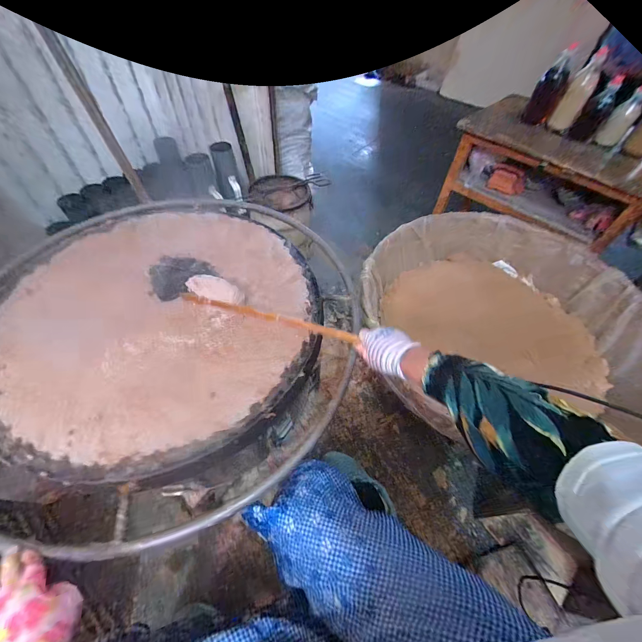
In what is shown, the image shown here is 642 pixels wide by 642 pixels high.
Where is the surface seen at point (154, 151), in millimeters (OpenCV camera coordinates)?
(-858, -875, 1489)

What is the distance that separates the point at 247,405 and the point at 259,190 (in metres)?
0.963

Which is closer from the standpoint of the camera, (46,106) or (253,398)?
(253,398)

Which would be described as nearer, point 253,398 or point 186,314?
point 253,398

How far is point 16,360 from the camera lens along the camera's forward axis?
503 mm

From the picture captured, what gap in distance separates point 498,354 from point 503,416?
0.850m

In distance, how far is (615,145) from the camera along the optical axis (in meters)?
0.827

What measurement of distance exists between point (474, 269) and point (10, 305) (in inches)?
49.59

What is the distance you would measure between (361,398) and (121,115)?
1.650 metres

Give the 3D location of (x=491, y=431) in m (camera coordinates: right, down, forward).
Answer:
(0.198, 0.128, 0.334)

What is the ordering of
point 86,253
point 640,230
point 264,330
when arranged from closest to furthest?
point 264,330, point 86,253, point 640,230

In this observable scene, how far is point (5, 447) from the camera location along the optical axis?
427 mm

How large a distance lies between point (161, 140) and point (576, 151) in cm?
176.7

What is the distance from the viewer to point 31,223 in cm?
124.6

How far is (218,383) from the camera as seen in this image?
503 millimetres

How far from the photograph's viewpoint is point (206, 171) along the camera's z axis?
113.1 centimetres

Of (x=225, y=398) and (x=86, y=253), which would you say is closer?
(x=225, y=398)

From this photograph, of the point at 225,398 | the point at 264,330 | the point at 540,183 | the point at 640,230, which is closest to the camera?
the point at 225,398

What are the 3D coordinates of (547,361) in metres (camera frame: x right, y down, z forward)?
(0.701, 0.125, 0.895)

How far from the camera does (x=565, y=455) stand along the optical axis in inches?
10.73

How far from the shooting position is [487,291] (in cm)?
102.7

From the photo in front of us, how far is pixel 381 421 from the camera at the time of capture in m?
1.018

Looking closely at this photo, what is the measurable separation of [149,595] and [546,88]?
1.805 m
